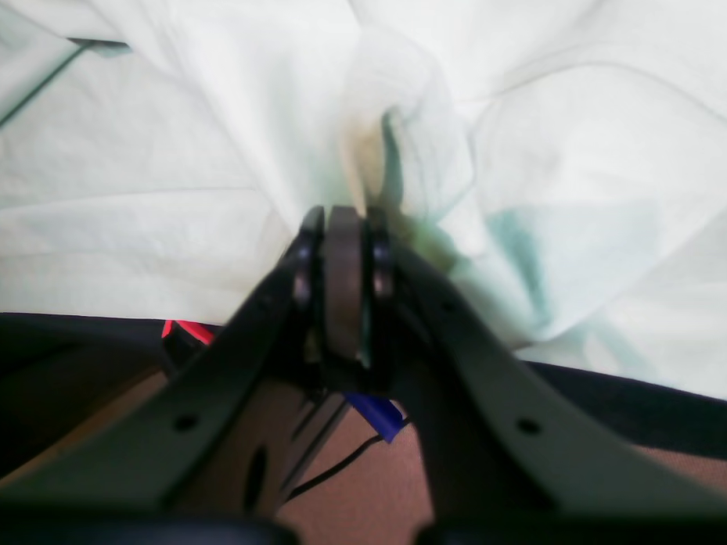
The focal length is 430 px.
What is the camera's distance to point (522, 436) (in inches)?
2.22

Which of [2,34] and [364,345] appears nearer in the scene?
[364,345]

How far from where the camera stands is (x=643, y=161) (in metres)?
0.139

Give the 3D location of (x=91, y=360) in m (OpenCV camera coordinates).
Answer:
(-0.634, 0.206, 0.982)

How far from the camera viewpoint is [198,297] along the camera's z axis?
257mm

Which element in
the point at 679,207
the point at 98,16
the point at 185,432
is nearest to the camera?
the point at 185,432

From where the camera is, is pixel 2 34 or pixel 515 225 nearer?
pixel 515 225

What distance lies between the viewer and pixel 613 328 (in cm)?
17.4

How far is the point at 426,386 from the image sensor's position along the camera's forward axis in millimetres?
81

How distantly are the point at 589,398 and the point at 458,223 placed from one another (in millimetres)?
101

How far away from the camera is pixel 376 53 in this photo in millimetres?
160

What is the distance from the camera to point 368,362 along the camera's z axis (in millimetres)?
97

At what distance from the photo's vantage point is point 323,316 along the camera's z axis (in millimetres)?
94

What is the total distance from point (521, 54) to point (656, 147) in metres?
0.055

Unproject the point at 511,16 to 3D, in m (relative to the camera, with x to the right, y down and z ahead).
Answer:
(0.053, -0.092, 0.155)

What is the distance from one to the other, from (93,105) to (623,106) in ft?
0.854

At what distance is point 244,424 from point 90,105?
0.254m

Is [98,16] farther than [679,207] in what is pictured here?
Yes

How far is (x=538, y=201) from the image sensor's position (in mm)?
148

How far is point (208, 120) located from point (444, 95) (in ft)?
0.407

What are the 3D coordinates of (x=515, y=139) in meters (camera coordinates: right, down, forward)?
(0.052, -0.046, 0.148)

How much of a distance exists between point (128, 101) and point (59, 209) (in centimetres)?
10.3

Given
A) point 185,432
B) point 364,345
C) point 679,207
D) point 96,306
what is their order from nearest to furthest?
point 185,432, point 364,345, point 679,207, point 96,306
